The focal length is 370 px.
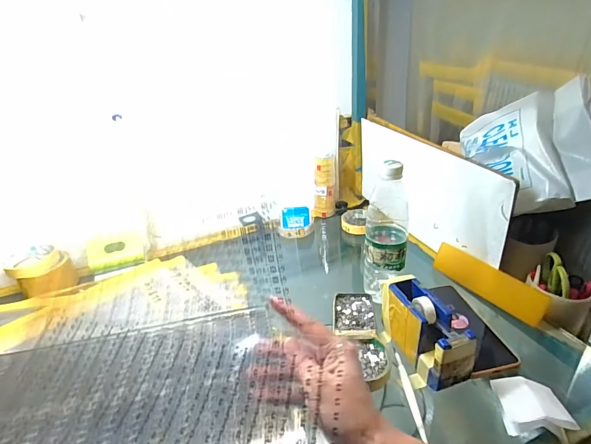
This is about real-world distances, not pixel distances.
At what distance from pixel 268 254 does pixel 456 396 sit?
2.100ft

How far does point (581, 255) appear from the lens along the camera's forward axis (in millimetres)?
560

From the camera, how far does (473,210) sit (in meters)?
0.591

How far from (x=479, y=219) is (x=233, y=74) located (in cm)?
69.8

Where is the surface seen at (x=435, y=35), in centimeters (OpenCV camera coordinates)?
(31.3, -41.6, 81.4)

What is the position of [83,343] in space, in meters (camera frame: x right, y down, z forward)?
(-0.260, 0.148, 0.448)

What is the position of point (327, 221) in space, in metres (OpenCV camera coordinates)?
(0.082, -0.001, 0.931)

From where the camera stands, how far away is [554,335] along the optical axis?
517 millimetres

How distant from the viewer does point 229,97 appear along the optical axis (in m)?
0.978

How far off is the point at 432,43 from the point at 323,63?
278 mm

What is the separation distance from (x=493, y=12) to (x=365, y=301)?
1.846ft

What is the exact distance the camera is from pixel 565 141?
53.1cm

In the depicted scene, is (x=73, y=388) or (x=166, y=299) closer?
(x=73, y=388)

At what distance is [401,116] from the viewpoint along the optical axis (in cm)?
102.0

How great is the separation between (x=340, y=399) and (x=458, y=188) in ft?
1.458

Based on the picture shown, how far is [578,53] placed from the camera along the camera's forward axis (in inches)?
20.33

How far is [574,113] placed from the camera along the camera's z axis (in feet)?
1.688

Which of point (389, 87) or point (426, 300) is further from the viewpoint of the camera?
point (389, 87)

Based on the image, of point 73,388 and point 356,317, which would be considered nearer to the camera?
point 73,388

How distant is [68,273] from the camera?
734mm

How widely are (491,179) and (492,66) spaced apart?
28.1cm

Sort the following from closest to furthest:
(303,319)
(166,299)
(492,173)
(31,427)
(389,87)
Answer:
(303,319) → (31,427) → (492,173) → (166,299) → (389,87)

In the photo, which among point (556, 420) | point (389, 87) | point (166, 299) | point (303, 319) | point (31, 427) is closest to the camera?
point (303, 319)
